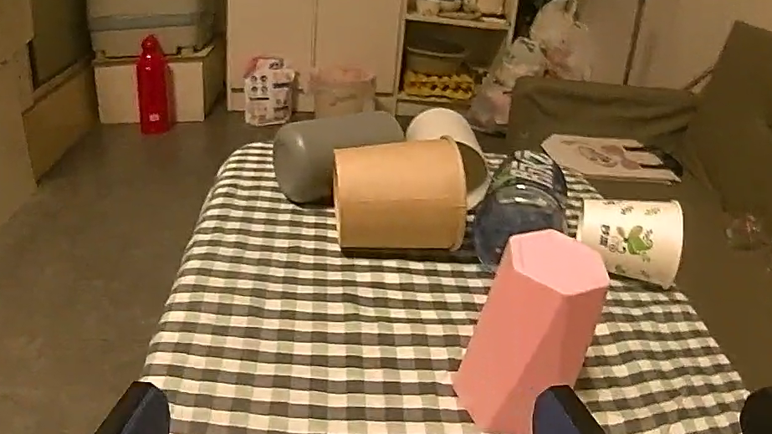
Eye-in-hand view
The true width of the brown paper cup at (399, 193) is 0.090 m.
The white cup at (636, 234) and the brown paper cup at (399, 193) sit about 0.184 m from each other.
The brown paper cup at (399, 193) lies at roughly 0.347 m from the camera.
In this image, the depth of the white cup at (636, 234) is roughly 0.346 m.
